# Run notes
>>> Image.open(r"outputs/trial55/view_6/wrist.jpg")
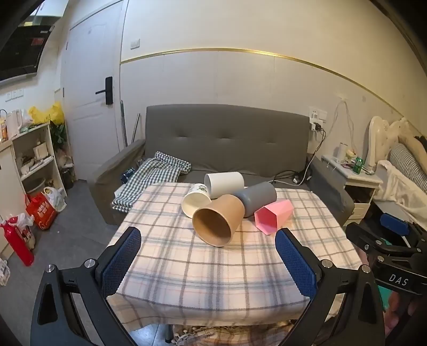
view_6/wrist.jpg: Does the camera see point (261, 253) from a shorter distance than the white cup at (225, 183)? yep
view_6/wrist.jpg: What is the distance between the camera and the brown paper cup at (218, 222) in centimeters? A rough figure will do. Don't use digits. thirty-eight centimetres
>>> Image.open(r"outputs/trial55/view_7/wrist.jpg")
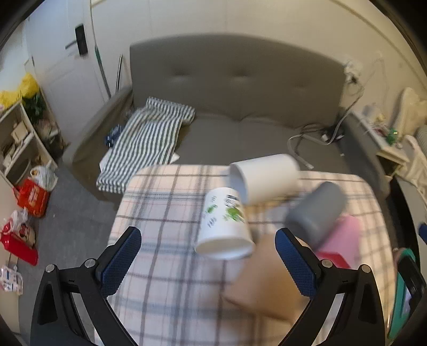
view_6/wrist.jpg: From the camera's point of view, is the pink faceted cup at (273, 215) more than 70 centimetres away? nope
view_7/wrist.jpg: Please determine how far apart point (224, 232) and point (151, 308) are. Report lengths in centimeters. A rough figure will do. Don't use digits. fifteen centimetres
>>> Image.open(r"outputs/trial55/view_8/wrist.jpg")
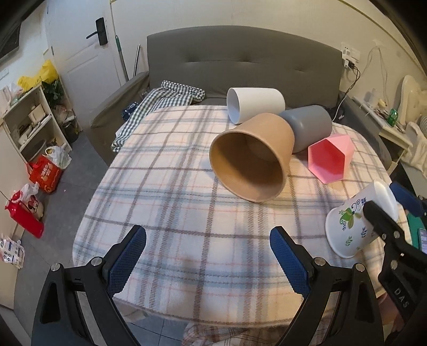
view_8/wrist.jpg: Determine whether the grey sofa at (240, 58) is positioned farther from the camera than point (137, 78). nope
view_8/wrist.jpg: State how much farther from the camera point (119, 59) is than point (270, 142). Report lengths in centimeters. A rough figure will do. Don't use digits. seventy centimetres
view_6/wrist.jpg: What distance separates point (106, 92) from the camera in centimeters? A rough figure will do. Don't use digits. one hundred seven centimetres
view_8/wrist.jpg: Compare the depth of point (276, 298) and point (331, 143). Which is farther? point (331, 143)
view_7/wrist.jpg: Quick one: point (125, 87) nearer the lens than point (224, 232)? nope
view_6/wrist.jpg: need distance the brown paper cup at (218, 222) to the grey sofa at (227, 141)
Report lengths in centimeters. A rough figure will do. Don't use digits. seventy-eight centimetres
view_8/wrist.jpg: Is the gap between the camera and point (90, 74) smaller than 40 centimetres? nope
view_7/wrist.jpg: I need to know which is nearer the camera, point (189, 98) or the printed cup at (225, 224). the printed cup at (225, 224)
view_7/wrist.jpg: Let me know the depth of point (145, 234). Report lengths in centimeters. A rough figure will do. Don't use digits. twenty-four centimetres
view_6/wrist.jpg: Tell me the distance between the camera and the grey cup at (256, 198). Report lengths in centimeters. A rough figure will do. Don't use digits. thirty-nine centimetres
